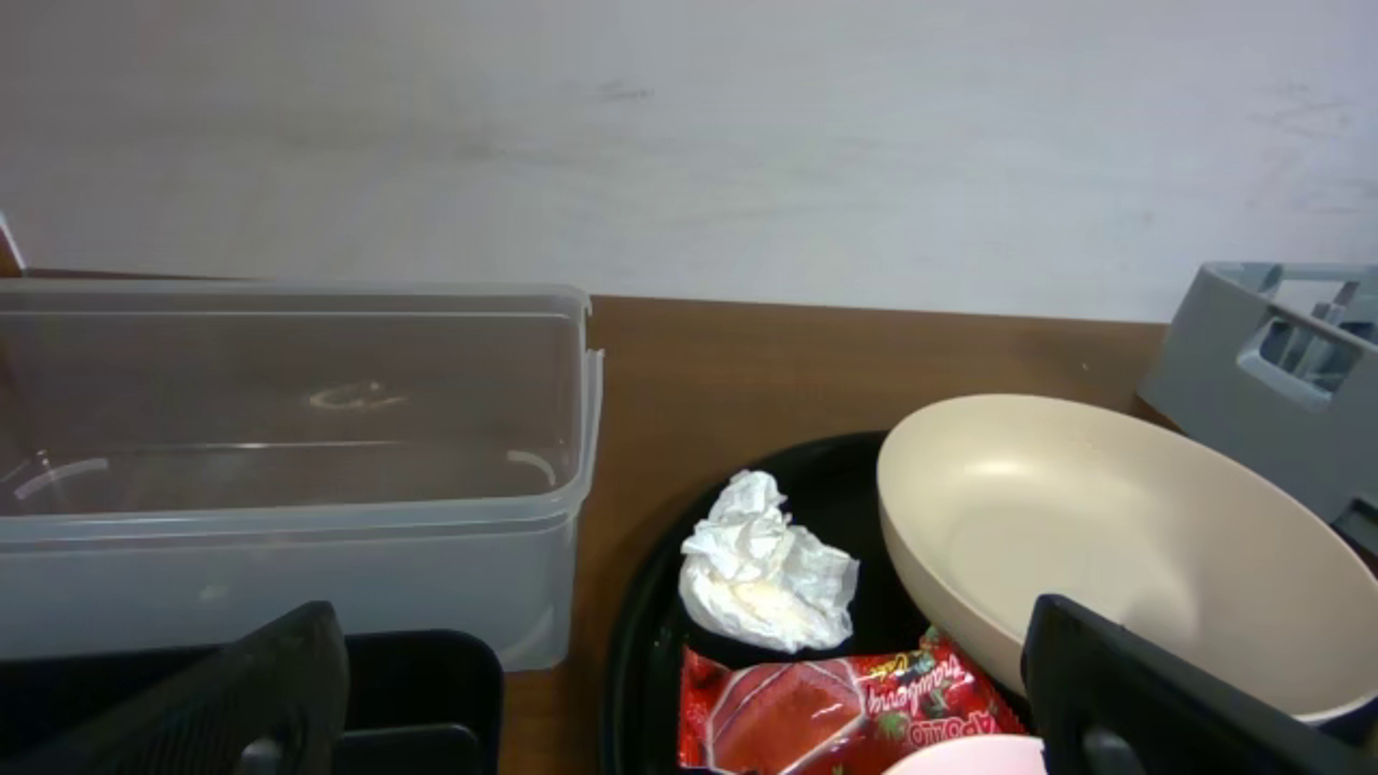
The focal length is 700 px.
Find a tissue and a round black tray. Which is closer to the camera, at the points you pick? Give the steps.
Tissue: at (767, 582), depth ≈ 29.6 cm
Round black tray: at (821, 470), depth ≈ 40.9 cm
Depths: 29.6 < 40.9
Closer: tissue
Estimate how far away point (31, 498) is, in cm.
35.2
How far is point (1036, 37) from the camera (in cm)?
53.3
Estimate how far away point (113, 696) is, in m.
0.24
